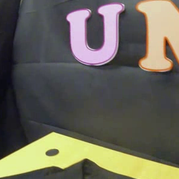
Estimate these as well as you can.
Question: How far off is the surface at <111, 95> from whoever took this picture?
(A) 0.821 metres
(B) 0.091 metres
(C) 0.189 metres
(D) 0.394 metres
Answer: (A)

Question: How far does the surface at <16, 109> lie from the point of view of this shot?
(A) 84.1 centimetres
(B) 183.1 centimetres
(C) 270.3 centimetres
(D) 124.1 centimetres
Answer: (D)

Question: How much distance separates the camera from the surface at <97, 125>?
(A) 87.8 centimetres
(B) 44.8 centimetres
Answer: (A)

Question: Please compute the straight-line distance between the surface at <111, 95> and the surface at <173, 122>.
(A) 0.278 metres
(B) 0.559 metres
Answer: (A)

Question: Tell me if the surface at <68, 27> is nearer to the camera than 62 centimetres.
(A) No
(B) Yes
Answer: (A)

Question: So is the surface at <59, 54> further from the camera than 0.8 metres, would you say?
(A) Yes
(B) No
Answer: (A)

